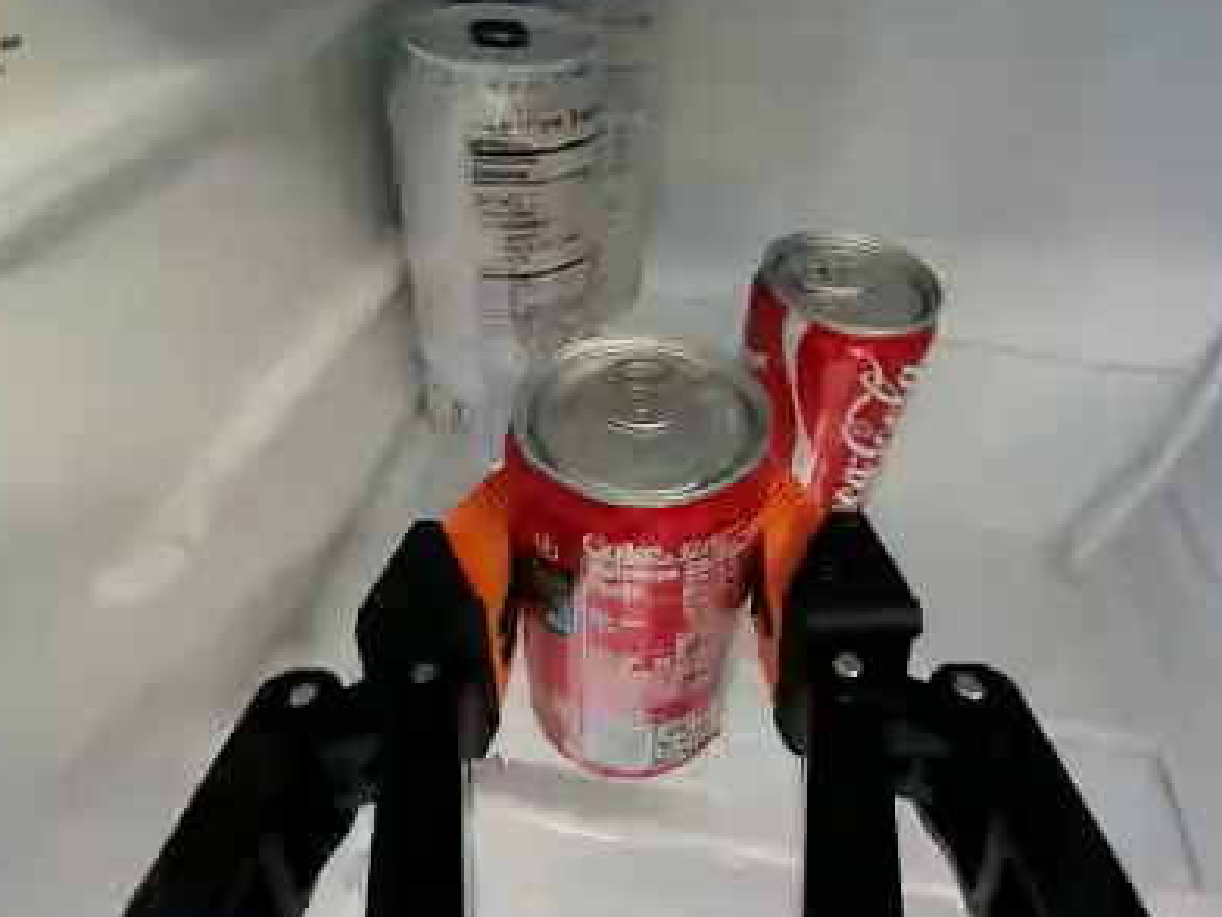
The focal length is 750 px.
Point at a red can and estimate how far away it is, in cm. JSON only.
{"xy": [846, 304], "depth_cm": 21.5}
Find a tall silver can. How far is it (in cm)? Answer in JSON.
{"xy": [494, 101], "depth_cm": 20.3}
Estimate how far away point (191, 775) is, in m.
0.198
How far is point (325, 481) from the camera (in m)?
0.240
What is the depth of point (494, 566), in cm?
14.9
